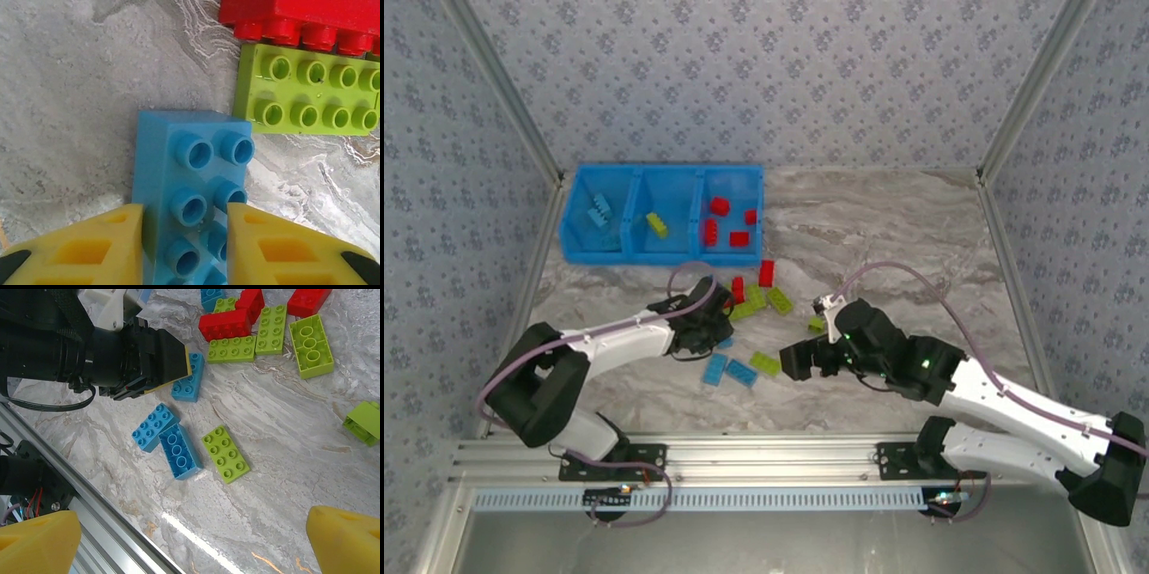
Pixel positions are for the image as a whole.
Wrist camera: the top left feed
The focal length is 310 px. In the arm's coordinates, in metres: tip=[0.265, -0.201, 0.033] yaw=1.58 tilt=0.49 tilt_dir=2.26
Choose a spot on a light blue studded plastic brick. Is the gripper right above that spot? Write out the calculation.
Light blue studded plastic brick: pixel (187, 184)
Where the gripper would land: (183, 221)
Offset right in the image ≈ -0.001 m
Offset up in the image ≈ 0.013 m
Image right, in the arm's axes = (cos(yaw), sin(yaw)) = (cos(1.58), sin(1.58)) = (-0.009, 1.000)
Image up, in the arm's axes = (-sin(yaw), cos(yaw)) = (-1.000, -0.009)
Move = offset right × image right + offset up × image up = -0.001 × (-0.009, 1.000) + 0.013 × (-1.000, -0.009) = (-0.013, -0.001) m
New position = tip + move = (0.265, -0.201) + (-0.013, -0.001) = (0.252, -0.202) m
Length of the move = √((-0.013)² + (-0.001)²) = 0.013 m
Lined up (within 0.02 m)? 0.013 < 0.02, so yes
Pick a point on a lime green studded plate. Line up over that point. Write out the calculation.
Lime green studded plate: pixel (308, 91)
Where the gripper would land: (183, 221)
Offset right in the image ≈ 0.054 m
Offset up in the image ≈ 0.037 m
Image right, in the arm's axes = (cos(yaw), sin(yaw)) = (cos(1.58), sin(1.58)) = (-0.009, 1.000)
Image up, in the arm's axes = (-sin(yaw), cos(yaw)) = (-1.000, -0.009)
Move = offset right × image right + offset up × image up = 0.054 × (-0.009, 1.000) + 0.037 × (-1.000, -0.009) = (-0.037, 0.054) m
New position = tip + move = (0.265, -0.201) + (-0.037, 0.054) = (0.228, -0.147) m
Length of the move = √((-0.037)² + 0.054²) = 0.065 m
Lined up to begin with (within 0.02 m)? 0.065 ≥ 0.02, so no
